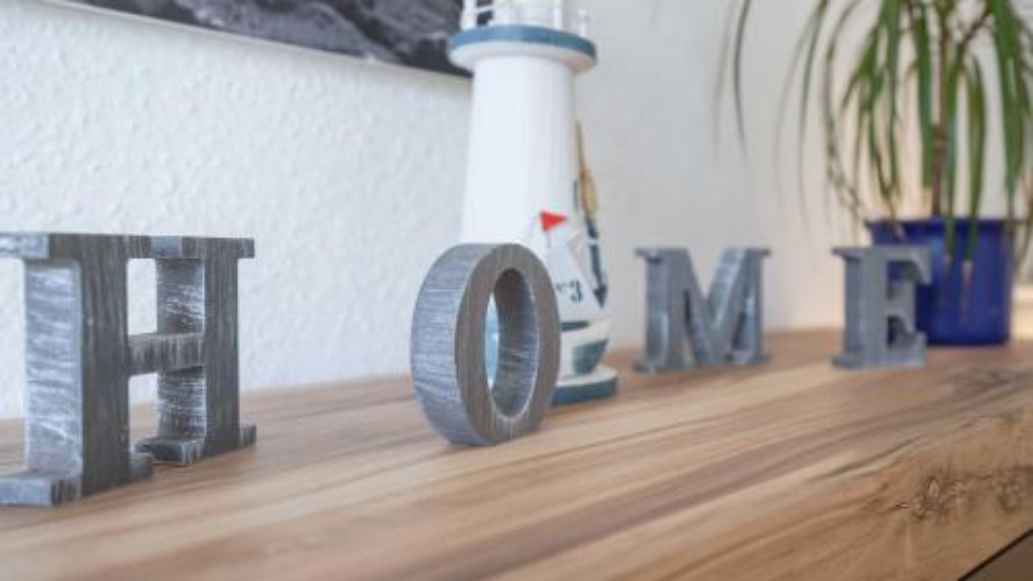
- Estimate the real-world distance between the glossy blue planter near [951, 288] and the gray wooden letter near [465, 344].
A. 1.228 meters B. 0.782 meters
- B
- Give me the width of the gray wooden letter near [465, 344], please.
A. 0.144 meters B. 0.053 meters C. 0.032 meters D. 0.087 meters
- D
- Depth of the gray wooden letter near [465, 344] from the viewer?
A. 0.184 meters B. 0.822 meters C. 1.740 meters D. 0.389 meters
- B
